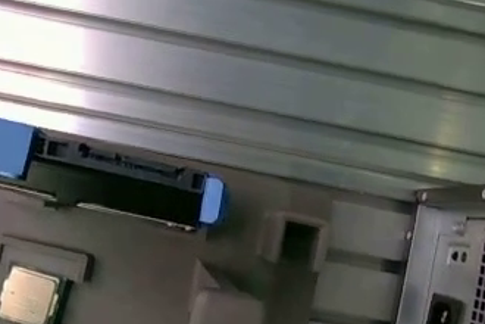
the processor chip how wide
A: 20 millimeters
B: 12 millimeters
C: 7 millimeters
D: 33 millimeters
D
